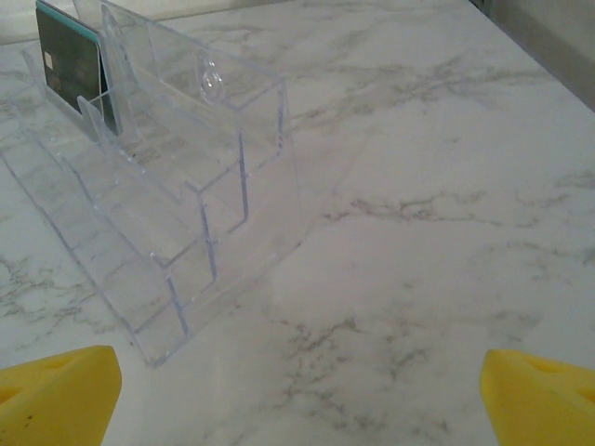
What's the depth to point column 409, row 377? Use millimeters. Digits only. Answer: 157
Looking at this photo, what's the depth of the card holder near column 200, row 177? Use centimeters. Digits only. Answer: 25.0
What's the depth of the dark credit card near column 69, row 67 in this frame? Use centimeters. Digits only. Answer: 20.7
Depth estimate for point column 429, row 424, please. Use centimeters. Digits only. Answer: 14.5
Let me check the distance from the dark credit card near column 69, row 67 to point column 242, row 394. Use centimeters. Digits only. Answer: 20.2
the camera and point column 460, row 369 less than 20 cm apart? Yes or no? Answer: yes
